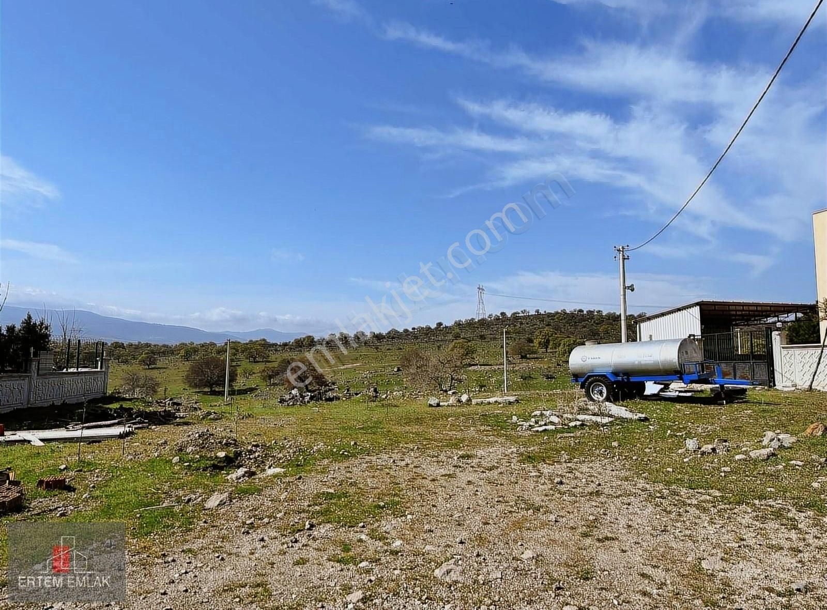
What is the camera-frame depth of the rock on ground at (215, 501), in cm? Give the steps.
Opposite edges: (204, 505), (230, 495)
Actual size across the view ≈ 37.3 cm
Apparent size = √((230 - 204)² + (505 - 495)²) = 28 px
Focal length ≈ 530 px
Depth = focal length · actual size / apparent size = 530 · 37.3 / 28 = 706.0 cm
